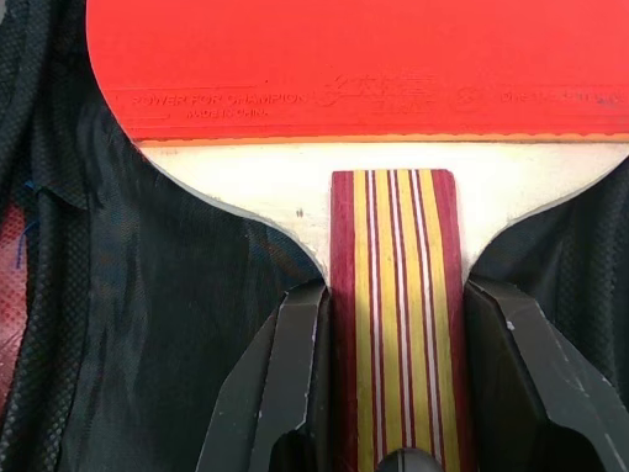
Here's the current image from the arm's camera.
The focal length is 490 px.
The camera is separated from the point at x=37, y=338 by 10.9 centimetres.
The point at x=559, y=12 sits 10.9 centimetres from the camera.
The point at x=419, y=80 lies at roughly 10.9 centimetres from the camera.
Going straight from the point at x=292, y=243 to the point at x=559, y=12 covers 8.1 centimetres.
Between the point at x=93, y=364 and the point at x=37, y=338, the distance is 1.3 centimetres.
The point at x=419, y=80 lies at a distance from the point at x=289, y=149 of about 3.3 centimetres.
The photo places the point at x=292, y=243 at a depth of 11.8 centimetres.
